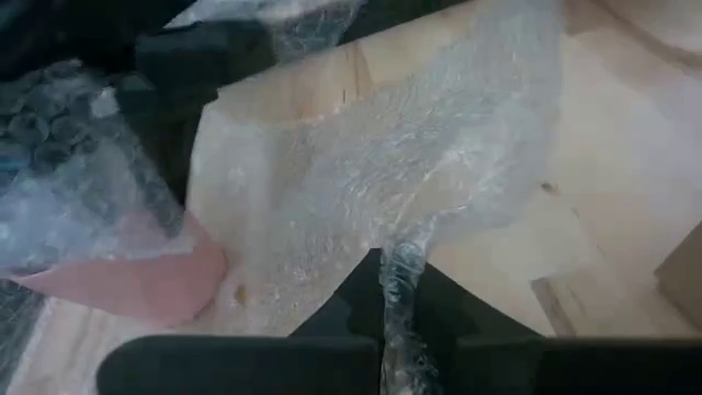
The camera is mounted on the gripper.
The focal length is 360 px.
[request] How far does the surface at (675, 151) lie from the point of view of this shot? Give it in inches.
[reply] Its depth is about 8.8 in.
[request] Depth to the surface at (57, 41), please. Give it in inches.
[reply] It's roughly 5.3 in from the lens.
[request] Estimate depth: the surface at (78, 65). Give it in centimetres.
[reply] It's roughly 13.9 cm from the lens.
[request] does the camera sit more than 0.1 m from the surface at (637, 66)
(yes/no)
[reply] Yes.
